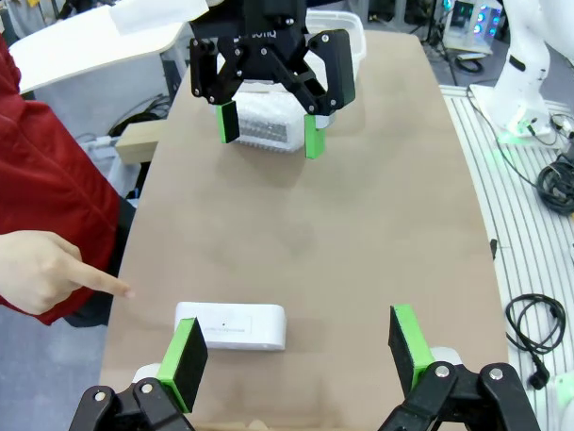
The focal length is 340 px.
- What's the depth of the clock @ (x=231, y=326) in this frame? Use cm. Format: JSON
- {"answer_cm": 38.2}
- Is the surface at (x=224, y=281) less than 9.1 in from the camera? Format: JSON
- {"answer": false}
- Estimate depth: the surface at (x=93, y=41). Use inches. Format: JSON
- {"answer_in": 38.6}
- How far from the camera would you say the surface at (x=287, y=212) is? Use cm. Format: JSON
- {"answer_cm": 54.4}
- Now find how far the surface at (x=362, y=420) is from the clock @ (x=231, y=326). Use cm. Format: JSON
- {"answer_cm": 20.8}
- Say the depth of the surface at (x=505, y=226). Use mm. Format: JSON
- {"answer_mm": 648}
